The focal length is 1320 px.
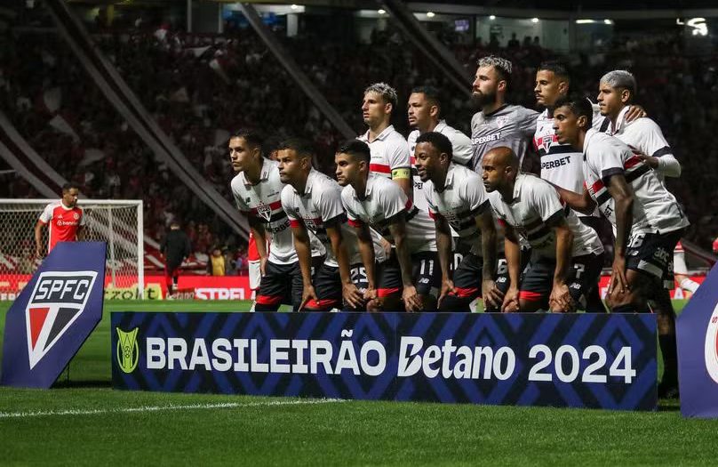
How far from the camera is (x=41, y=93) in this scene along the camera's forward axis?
34406 mm

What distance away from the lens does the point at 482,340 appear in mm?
8109

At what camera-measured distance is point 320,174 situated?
9.98 metres

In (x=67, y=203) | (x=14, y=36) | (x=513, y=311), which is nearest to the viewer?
(x=513, y=311)

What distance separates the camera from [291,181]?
32.3 ft

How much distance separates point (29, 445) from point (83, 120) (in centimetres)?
2866

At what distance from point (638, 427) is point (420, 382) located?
73.1 inches

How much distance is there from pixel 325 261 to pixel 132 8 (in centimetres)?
3038

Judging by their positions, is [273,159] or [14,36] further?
[14,36]

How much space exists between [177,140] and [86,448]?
28.9 m

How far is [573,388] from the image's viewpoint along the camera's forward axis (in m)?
7.76

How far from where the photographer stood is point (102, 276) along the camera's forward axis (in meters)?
9.58

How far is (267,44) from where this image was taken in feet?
127

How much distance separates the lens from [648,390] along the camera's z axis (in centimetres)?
753

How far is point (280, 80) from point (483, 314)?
1174 inches

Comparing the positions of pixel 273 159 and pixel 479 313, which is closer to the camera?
pixel 479 313

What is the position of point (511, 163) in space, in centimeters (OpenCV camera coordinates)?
(100, -46, 870)

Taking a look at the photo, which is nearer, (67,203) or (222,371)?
(222,371)

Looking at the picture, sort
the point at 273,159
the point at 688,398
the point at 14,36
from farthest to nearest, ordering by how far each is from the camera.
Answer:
the point at 14,36, the point at 273,159, the point at 688,398

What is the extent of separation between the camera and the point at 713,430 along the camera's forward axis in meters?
6.67

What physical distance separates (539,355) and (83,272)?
3.64 m

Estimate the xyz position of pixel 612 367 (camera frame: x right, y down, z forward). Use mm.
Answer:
(1463, 774, 7617)

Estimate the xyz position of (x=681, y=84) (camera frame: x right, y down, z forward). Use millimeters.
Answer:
(9649, -4445, 39562)
